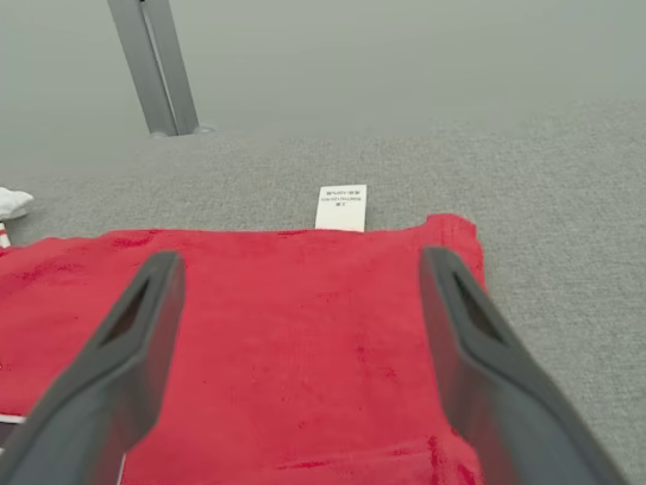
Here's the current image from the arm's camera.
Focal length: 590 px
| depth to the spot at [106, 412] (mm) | 75 |
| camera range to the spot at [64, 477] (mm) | 66 |
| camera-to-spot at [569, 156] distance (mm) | 366 |
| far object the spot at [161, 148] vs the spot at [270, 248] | spot at [161, 148] |
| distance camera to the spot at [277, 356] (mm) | 246 |
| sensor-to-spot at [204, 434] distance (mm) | 217 |
